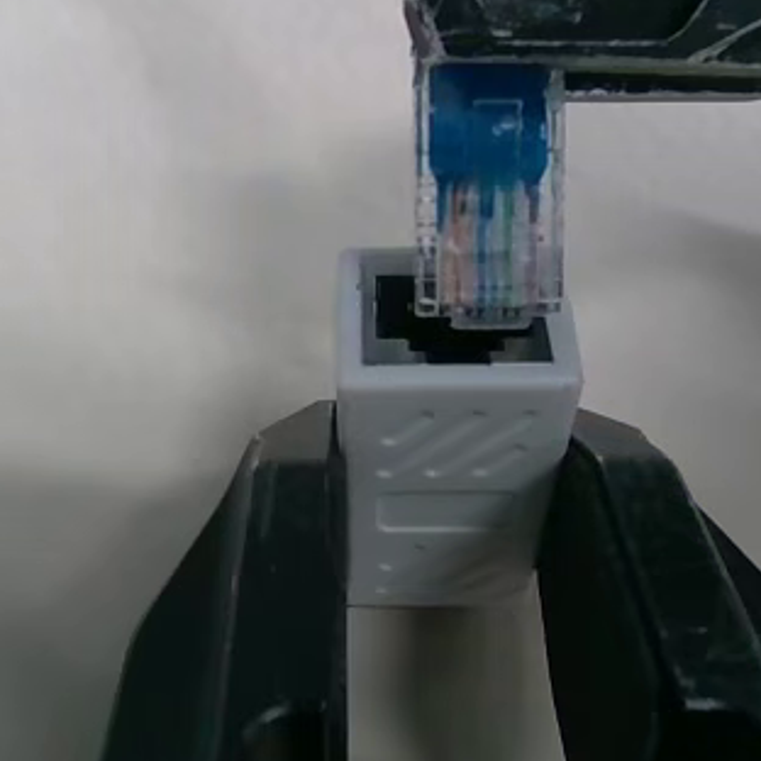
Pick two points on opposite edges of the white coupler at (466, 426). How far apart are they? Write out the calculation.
Real size ≈ 2.0 cm
Edges: (337, 426), (571, 426)
Size in the image = 571 - 337 = 234 px
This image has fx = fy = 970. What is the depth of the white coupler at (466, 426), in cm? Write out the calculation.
Depth = focal length · real size / size in the image = 970 · 2.0 / 234 = 8.3 cm
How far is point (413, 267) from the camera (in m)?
0.085
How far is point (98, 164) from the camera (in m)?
0.129
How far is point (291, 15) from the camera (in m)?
0.152
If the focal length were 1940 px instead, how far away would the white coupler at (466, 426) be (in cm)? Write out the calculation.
Depth = focal length · real size / size in the image = 1940 · 2.0 / 234 = 16.6 cm
